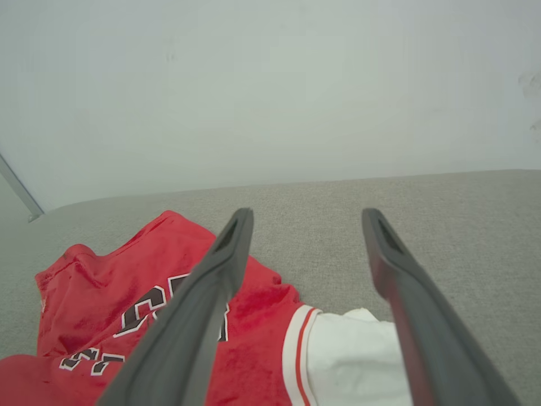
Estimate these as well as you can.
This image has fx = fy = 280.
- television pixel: Not found.
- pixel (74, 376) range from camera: 9.5 inches.
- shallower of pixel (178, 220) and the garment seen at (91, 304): The garment seen at (91, 304).
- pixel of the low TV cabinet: Low TV cabinet not found.
